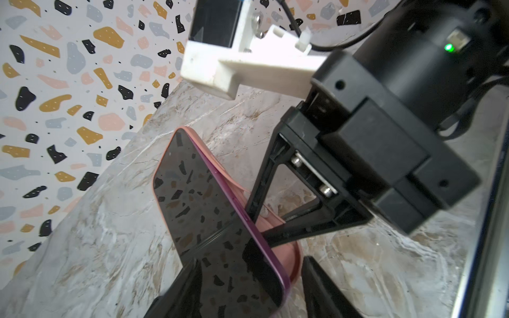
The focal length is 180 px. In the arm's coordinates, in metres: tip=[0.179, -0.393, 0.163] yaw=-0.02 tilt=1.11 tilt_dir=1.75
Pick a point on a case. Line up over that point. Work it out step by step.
Case: at (286, 256)
Spot straight below the gripper: (258, 274)
Error right in the picture ≈ 0.014 m
Error up in the picture ≈ 0.011 m
Picture right, in the arm's axes = (cos(yaw), sin(yaw)) = (cos(-0.02), sin(-0.02)) = (1.000, -0.020)
Picture up, in the arm's axes = (-sin(yaw), cos(yaw)) = (0.020, 1.000)
Move = error right · picture right + error up · picture up = 0.014 · (1.000, -0.020) + 0.011 · (0.020, 1.000) = (0.014, 0.011) m
New position = tip + move = (0.179, -0.393) + (0.014, 0.011) = (0.193, -0.382) m
Length of the move = √(0.014² + 0.011²) = 0.018 m
Lined up before the move (within 0.02 m)? 0.018 < 0.02, so yes
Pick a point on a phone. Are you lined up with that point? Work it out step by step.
Phone: at (198, 209)
Spot straight below the gripper: (258, 274)
Error right in the picture ≈ -0.046 m
Error up in the picture ≈ 0.042 m
Picture right, in the arm's axes = (cos(yaw), sin(yaw)) = (cos(-0.02), sin(-0.02)) = (1.000, -0.020)
Picture up, in the arm's axes = (-sin(yaw), cos(yaw)) = (0.020, 1.000)
Move = error right · picture right + error up · picture up = -0.046 · (1.000, -0.020) + 0.042 · (0.020, 1.000) = (-0.045, 0.043) m
New position = tip + move = (0.179, -0.393) + (-0.045, 0.043) = (0.134, -0.350) m
Length of the move = √((-0.045)² + 0.043²) = 0.062 m
Lined up (within 0.02 m)? 0.062 ≥ 0.02, so no
